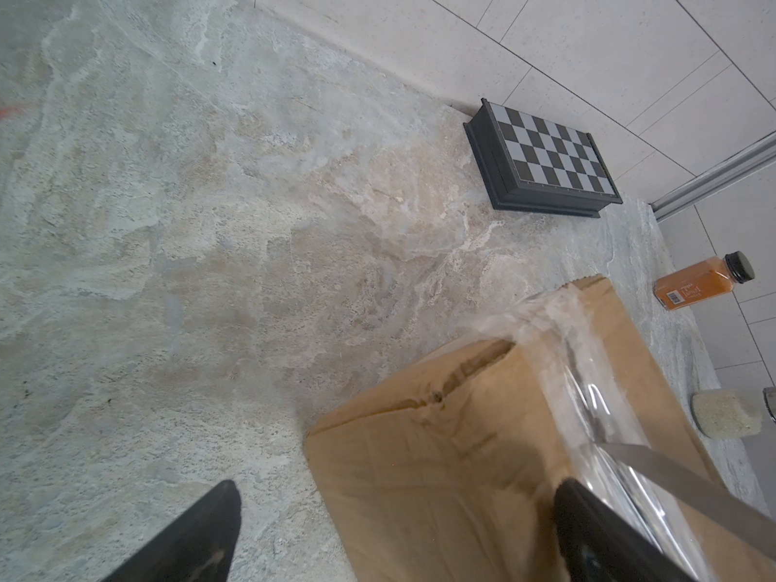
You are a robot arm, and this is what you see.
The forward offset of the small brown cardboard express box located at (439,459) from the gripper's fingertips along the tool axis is 0.6 cm.
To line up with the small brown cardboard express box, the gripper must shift right.
